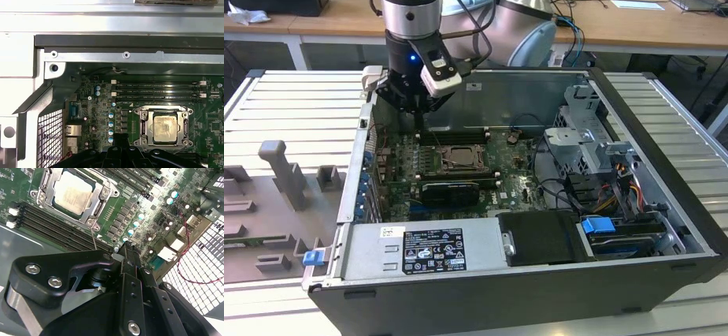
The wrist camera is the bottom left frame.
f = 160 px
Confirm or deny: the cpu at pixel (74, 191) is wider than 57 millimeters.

no

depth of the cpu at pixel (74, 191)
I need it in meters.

0.194 meters

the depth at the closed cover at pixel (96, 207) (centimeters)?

20.6 centimeters

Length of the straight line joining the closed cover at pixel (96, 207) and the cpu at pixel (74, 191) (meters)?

0.033 meters

